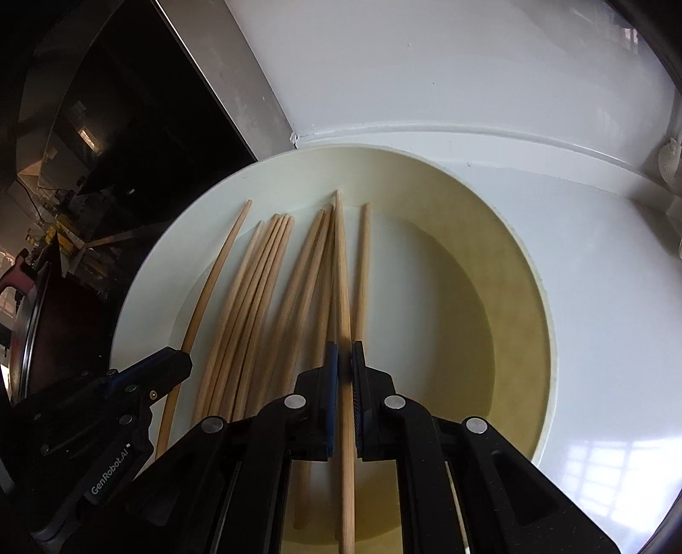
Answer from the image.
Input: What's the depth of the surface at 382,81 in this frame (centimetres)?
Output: Approximately 18.5 cm.
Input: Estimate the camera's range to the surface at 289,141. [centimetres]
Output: It's 25.5 cm away.
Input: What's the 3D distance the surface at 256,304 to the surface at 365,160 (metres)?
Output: That's roughly 0.127 m.
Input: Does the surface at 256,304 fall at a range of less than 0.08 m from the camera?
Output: no
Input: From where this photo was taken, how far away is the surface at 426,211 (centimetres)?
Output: 16.0 cm, roughly.
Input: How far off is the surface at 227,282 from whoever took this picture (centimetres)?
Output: I'd say 20.9 cm.
